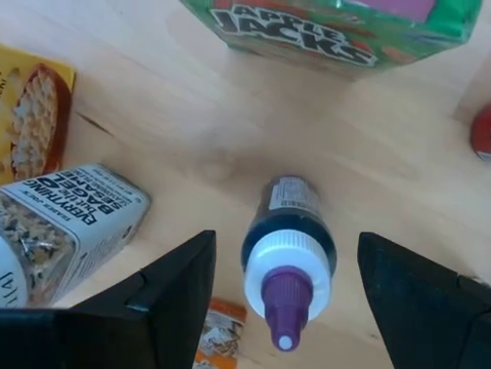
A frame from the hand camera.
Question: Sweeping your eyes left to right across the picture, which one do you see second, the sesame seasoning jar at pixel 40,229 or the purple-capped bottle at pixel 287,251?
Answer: The purple-capped bottle

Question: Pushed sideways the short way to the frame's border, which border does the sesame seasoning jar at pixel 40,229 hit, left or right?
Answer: Left

